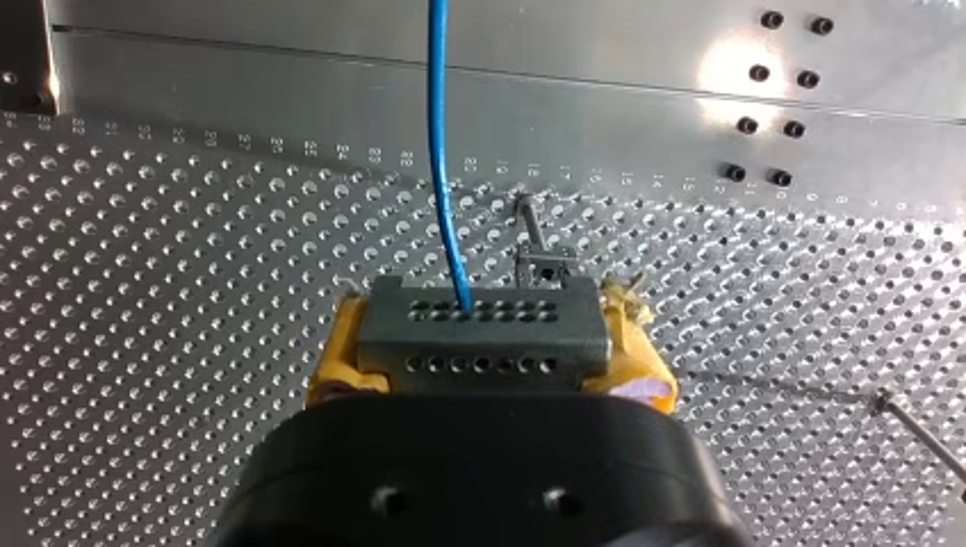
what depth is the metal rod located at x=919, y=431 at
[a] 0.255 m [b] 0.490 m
b
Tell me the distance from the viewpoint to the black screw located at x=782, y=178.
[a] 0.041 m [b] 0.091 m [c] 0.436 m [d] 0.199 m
c
